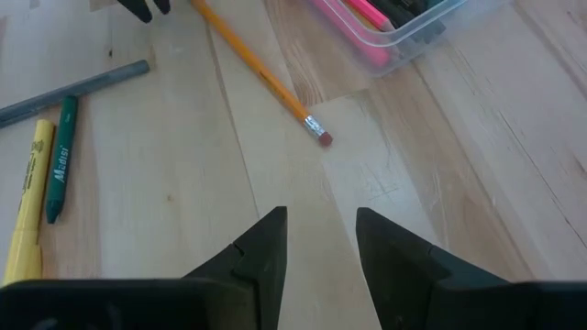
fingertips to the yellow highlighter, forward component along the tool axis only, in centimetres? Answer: about 6.2 cm
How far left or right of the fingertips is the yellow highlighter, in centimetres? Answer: left by 17.2 cm
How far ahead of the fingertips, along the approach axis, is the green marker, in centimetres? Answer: about 8.0 cm
